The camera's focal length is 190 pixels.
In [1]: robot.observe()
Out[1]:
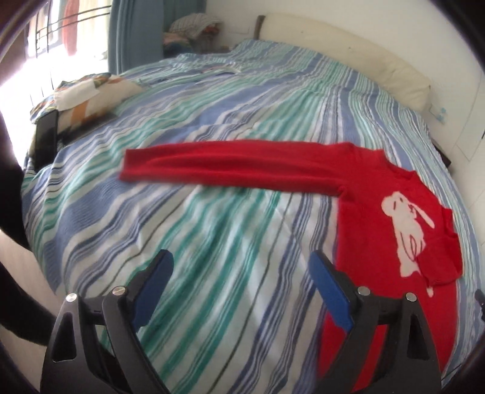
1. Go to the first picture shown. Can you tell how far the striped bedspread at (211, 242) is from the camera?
7.1 in
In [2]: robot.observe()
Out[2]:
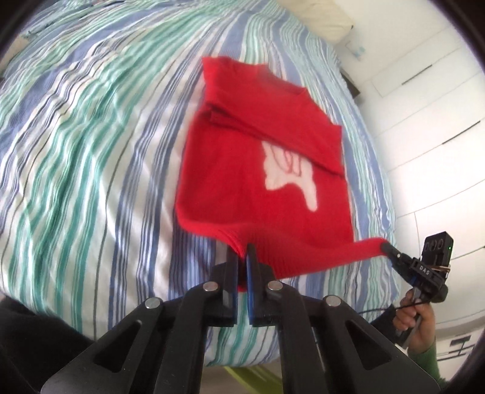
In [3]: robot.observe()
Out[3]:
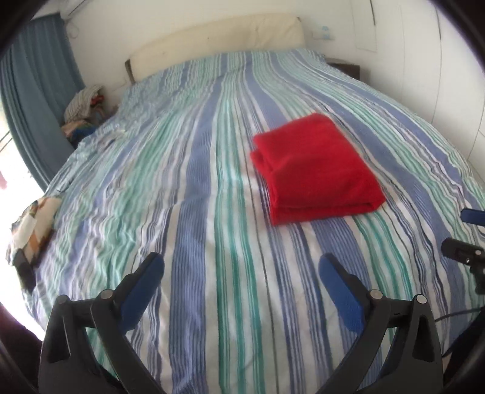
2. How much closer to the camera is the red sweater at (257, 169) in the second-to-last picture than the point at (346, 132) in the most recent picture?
4.1 in
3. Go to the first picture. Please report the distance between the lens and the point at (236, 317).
5.3 in
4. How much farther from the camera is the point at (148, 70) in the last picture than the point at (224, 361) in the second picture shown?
44.0 in
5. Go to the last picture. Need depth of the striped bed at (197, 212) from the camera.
11.7 in
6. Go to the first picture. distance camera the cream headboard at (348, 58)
38.5 in
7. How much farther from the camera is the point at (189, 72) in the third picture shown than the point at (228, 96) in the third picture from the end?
28.2 in
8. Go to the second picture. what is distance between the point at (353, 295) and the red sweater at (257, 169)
13.2 in
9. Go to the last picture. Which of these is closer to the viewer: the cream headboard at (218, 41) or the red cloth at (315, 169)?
the red cloth
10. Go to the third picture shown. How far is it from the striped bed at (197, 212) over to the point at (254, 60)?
52.2 in
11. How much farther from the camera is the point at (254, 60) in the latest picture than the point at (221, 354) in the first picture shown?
38.6 in
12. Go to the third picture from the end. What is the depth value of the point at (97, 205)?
7.0 in
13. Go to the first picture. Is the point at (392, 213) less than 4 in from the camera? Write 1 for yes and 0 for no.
0
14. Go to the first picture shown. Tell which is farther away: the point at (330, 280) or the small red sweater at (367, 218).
the small red sweater at (367, 218)
